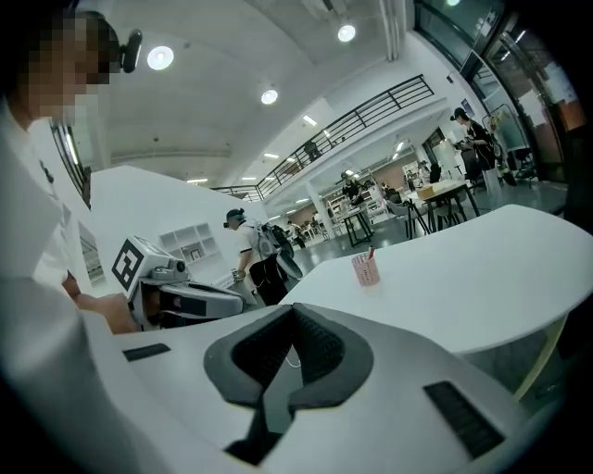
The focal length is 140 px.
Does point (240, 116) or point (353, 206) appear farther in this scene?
point (240, 116)

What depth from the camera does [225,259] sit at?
276.5 centimetres

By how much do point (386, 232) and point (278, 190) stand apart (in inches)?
166.81

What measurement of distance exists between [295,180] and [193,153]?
4759 mm

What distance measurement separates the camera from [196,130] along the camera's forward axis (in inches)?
157.59

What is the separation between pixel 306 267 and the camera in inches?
136.35

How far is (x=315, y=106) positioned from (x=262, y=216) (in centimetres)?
462.6

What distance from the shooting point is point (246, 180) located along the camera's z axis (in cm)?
665.1

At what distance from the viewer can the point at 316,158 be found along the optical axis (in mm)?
4713

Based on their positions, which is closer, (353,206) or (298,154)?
(353,206)

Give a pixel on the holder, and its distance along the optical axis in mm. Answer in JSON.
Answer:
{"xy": [366, 270], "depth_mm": 468}

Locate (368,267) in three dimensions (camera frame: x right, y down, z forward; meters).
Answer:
(0.266, 0.114, 0.463)

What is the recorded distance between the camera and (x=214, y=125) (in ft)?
13.55

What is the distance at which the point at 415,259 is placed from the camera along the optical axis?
0.45m

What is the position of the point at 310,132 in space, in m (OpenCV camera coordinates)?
(0.704, -4.303, 5.092)

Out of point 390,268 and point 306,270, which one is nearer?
point 390,268

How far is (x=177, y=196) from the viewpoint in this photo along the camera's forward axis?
232.5cm

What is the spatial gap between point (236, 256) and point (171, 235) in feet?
4.60
